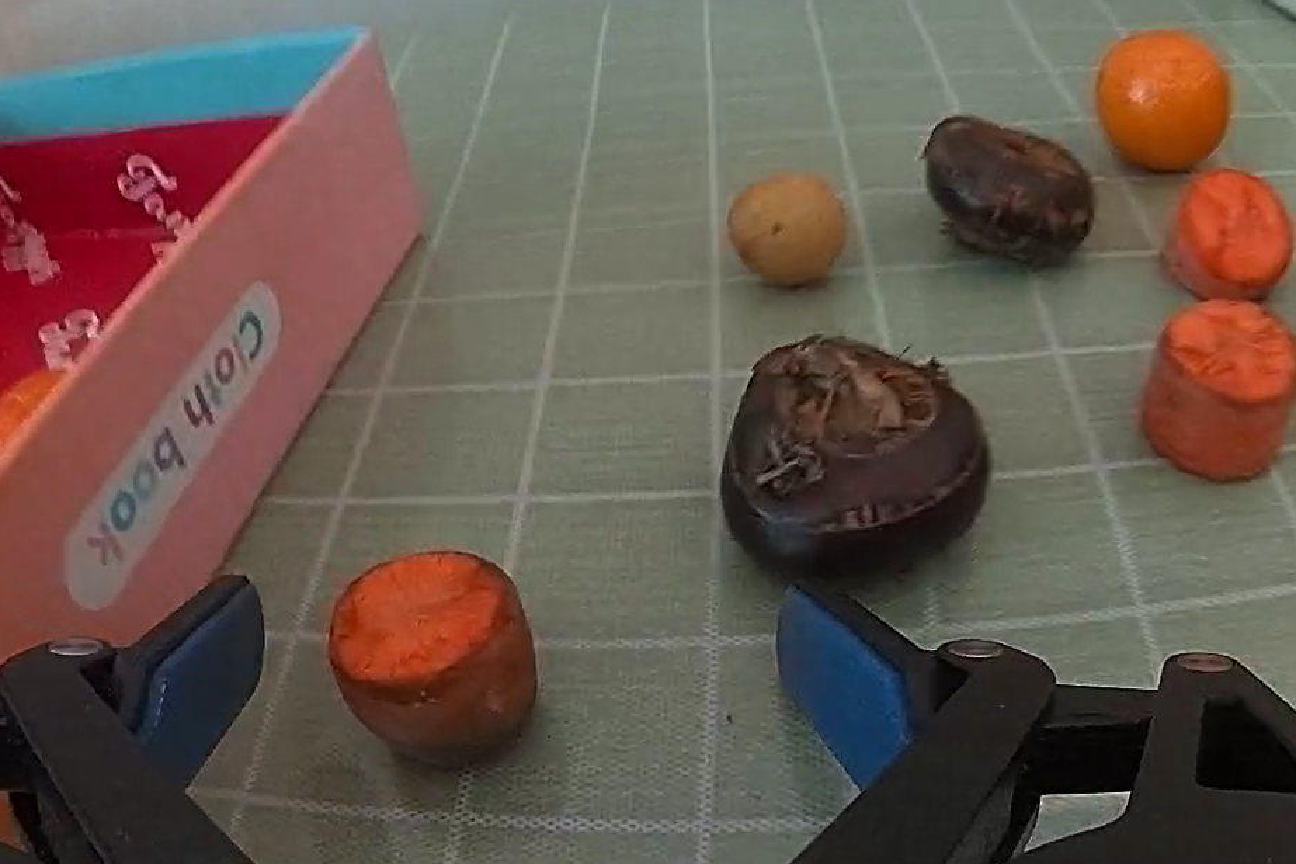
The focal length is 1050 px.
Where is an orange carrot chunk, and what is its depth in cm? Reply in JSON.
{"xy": [435, 655], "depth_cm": 14.6}
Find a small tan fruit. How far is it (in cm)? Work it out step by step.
Position in the image: (787, 229)
Endpoints: (726, 230), (848, 230)
Size in the image = 848 - 726 = 122 px
Actual size ≈ 2.8 cm
Depth = focal length · actual size / size in the image = 1050 · 2.8 / 122 = 24.1 cm
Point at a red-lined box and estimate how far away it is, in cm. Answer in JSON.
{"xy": [187, 441], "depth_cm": 19.0}
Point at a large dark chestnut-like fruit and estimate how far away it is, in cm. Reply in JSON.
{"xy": [854, 458], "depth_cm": 16.2}
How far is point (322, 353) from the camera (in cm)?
24.0
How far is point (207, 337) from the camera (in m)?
0.196
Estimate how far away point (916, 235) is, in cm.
24.9
